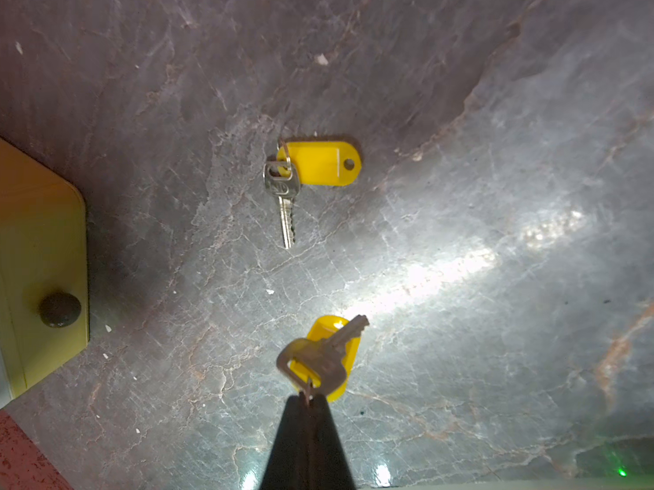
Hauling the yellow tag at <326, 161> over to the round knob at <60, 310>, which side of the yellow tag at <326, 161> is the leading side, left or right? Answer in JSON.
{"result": "left"}

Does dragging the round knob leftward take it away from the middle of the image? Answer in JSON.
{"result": "yes"}

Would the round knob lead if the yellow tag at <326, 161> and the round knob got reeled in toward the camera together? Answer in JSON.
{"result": "no"}

